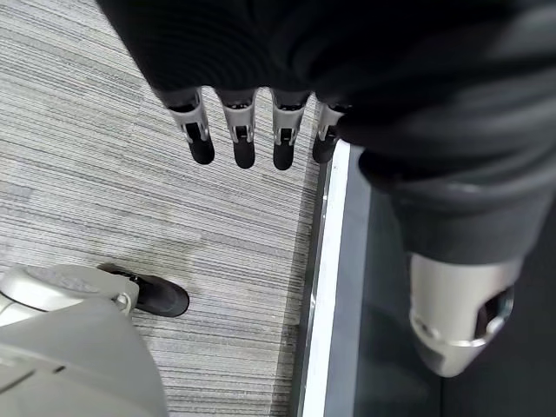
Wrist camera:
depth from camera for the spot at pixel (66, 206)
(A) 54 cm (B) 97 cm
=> A
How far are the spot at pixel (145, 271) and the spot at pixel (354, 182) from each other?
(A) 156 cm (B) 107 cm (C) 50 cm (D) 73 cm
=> C
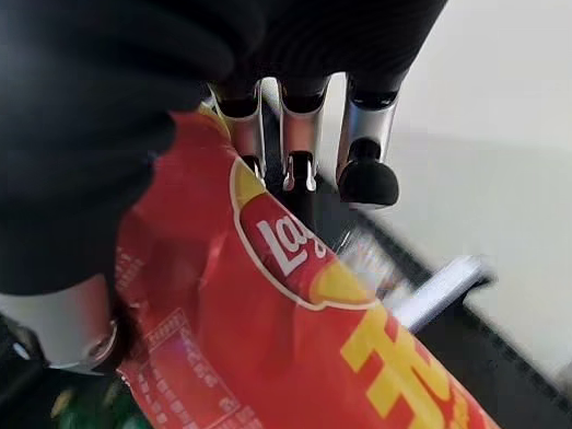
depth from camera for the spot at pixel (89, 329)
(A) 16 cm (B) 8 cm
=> B
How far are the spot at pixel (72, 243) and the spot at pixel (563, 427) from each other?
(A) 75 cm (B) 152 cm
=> A
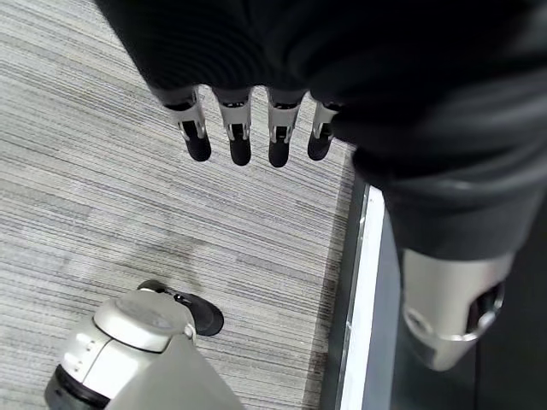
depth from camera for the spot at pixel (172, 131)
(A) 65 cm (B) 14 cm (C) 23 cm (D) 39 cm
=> A
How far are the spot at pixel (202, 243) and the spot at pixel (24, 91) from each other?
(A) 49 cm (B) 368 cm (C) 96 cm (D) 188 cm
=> A
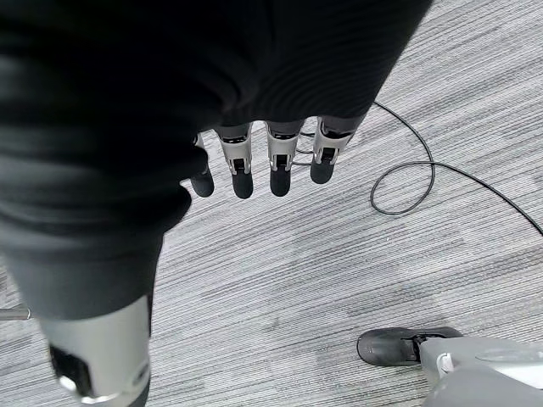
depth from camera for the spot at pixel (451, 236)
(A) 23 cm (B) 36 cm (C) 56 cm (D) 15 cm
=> C
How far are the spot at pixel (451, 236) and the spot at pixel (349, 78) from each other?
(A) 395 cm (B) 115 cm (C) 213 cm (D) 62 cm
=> D
